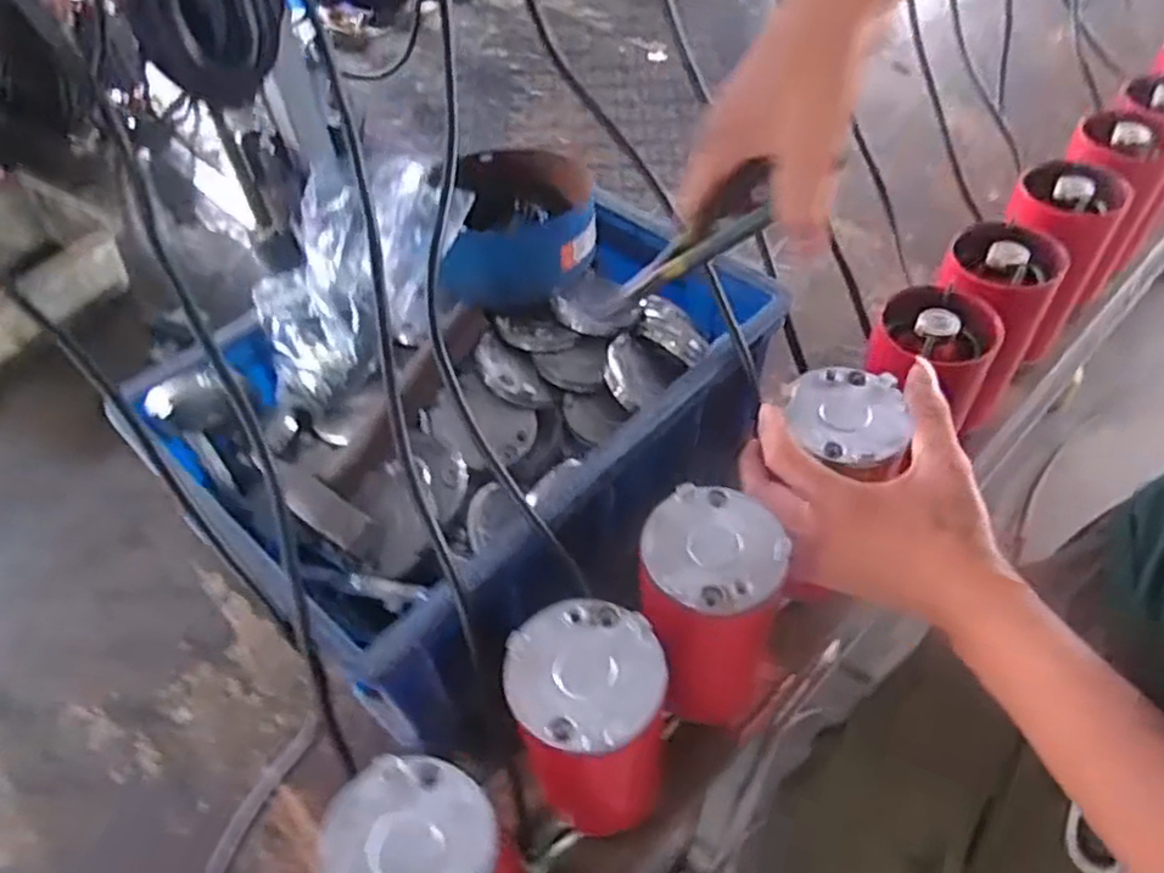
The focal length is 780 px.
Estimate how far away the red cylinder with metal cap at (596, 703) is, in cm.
43.9
